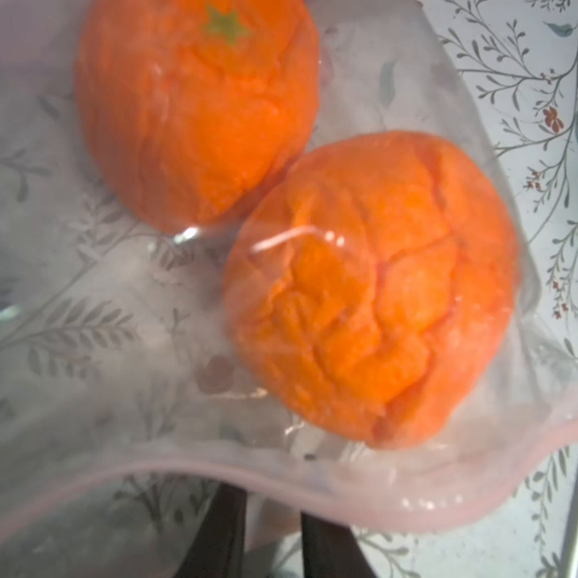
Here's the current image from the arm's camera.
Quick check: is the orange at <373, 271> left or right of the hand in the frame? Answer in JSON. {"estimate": "right"}
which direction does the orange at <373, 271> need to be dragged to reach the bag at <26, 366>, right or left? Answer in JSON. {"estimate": "left"}
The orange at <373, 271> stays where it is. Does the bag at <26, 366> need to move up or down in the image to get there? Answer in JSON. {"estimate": "up"}
